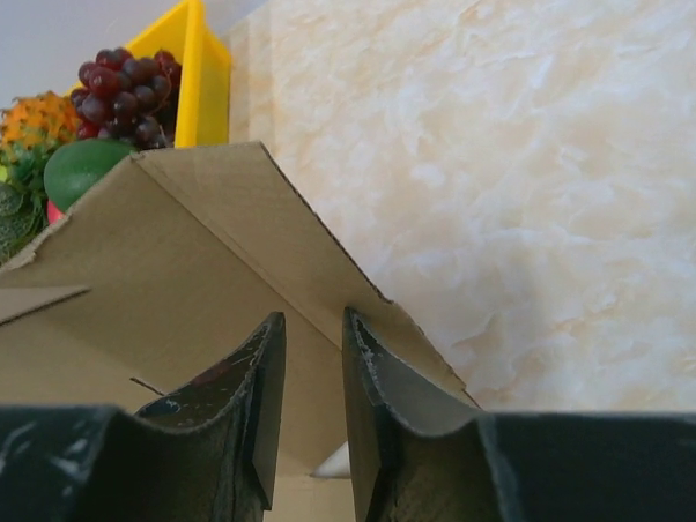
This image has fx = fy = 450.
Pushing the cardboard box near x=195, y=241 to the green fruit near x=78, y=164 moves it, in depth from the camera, farther
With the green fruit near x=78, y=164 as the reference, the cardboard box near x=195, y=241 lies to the right in the picture.
